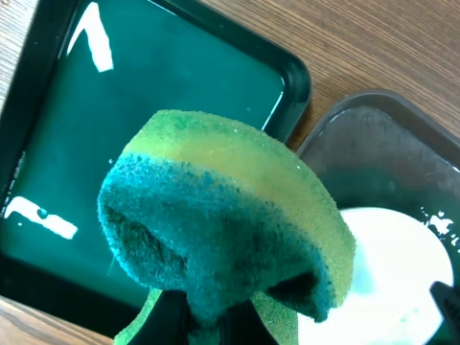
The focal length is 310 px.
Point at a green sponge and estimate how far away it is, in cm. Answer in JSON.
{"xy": [226, 229], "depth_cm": 7.0}
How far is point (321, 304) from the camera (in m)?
0.077
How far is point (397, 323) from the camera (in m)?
0.311
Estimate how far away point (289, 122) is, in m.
0.229
